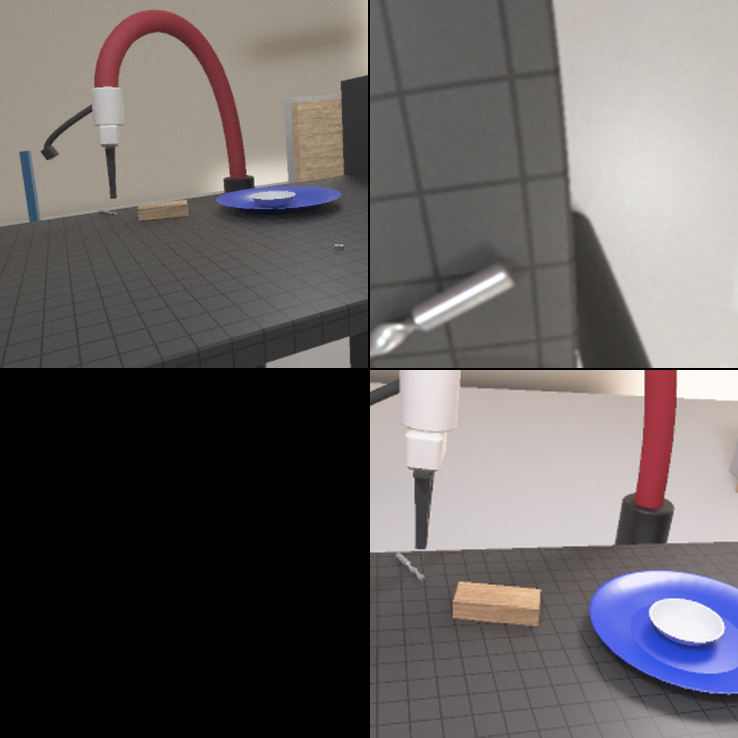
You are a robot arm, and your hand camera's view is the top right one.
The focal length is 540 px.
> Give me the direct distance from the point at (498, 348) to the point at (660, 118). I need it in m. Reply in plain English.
The distance from the point at (498, 348) to the point at (660, 118) is 0.841 metres.
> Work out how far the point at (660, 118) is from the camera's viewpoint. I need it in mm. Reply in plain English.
The distance from the camera to the point at (660, 118) is 962 millimetres.
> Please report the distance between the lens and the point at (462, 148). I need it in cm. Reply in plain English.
The distance from the camera to the point at (462, 148) is 13.8 centimetres.
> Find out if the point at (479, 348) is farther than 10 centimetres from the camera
Yes.
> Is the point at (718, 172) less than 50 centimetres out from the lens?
No.
